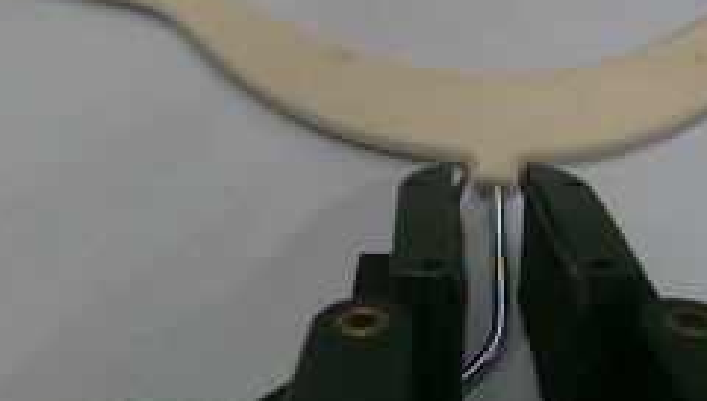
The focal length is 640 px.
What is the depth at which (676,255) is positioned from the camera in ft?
0.351

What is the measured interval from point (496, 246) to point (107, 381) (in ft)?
0.214

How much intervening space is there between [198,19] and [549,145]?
0.075 meters

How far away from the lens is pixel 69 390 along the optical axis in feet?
0.351

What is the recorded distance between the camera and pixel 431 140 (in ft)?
0.381

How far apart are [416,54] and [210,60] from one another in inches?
1.64

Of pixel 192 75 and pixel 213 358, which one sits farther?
pixel 192 75

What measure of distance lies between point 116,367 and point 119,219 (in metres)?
0.026

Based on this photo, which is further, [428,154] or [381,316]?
[428,154]

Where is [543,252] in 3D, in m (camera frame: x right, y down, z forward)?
(0.025, 0.007, 0.081)

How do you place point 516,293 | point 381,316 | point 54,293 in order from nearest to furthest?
point 381,316, point 516,293, point 54,293

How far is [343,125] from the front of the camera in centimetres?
12.0

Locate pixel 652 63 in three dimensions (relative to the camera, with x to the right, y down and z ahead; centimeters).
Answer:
(6.0, -2.8, 12.2)

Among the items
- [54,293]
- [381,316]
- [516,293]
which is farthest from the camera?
[54,293]

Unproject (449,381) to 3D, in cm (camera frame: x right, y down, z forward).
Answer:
(1.1, 2.1, 7.4)

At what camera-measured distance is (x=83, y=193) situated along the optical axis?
0.399ft

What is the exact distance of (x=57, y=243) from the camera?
0.387 feet

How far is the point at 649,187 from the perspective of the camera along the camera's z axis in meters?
0.113

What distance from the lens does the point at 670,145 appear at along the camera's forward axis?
11.6 centimetres

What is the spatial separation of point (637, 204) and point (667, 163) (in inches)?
0.44

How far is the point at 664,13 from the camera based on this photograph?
129 mm

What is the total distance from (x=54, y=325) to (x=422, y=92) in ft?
0.247

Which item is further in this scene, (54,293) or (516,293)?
(54,293)
